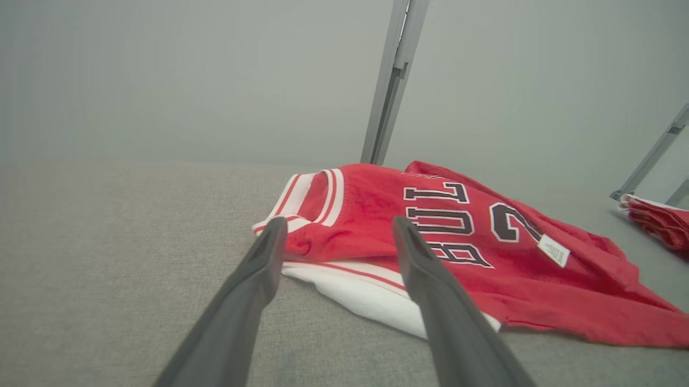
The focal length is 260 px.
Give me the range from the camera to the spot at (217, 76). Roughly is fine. 0.54m
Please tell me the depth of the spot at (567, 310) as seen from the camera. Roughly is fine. 0.19m
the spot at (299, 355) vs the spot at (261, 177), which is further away the spot at (261, 177)
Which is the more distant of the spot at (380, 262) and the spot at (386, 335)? the spot at (380, 262)
